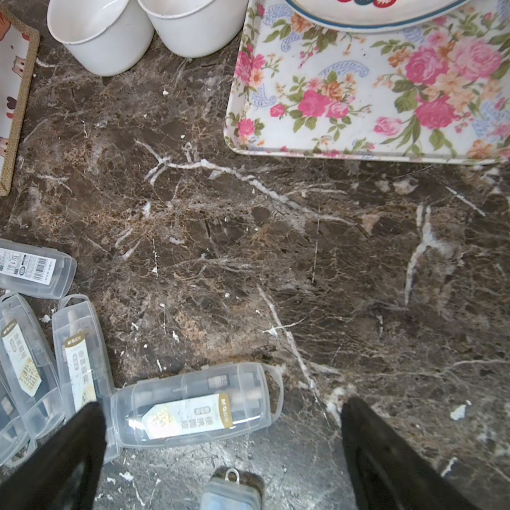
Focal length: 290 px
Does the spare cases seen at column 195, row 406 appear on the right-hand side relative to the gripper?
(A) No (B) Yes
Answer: A
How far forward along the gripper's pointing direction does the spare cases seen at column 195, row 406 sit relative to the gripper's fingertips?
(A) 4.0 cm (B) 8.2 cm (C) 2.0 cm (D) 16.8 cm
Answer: B
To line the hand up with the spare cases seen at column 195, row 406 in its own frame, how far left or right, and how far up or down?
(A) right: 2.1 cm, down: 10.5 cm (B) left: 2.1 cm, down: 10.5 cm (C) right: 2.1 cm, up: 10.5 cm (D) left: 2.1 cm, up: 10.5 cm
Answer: B
